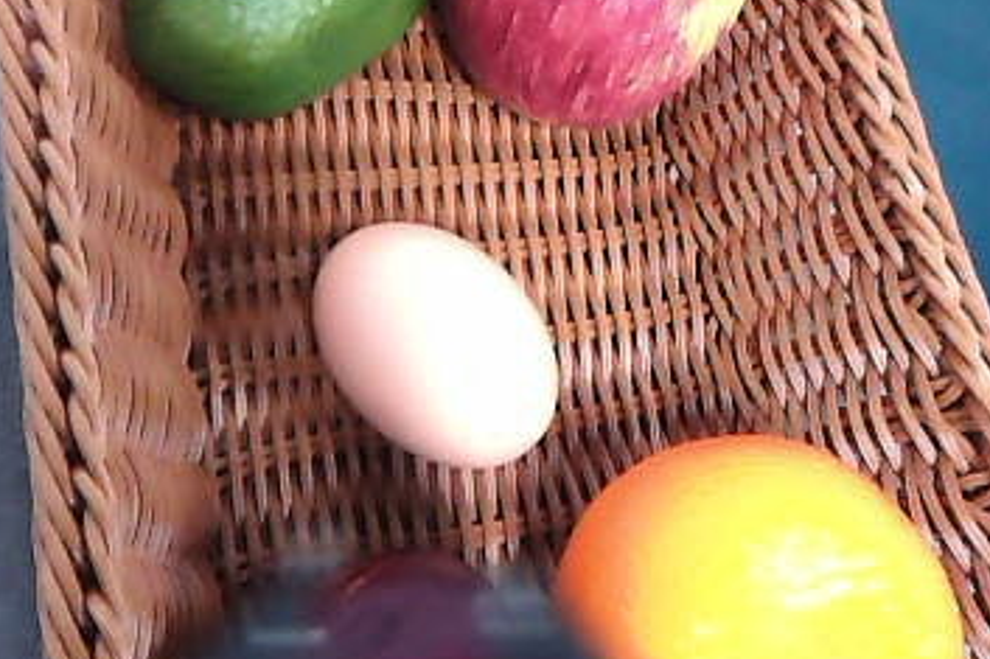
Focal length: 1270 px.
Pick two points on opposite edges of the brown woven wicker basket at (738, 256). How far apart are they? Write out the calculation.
Actual size ≈ 19.8 cm
Edges: (23, 357), (975, 274)
Size in the image = √((975 - 23)² + (357 - 274)²) = 956 px
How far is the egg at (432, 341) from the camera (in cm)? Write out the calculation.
Actual size ≈ 5.9 cm
Edges: (337, 246), (533, 442)
Size in the image = √((533 - 337)² + (442 - 246)²) = 277 px
Depth = focal length × actual size / size in the image = 1270 × 5.9 / 277 = 27.1 cm
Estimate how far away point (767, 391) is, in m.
0.306
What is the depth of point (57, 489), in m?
0.218
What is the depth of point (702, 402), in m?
0.312
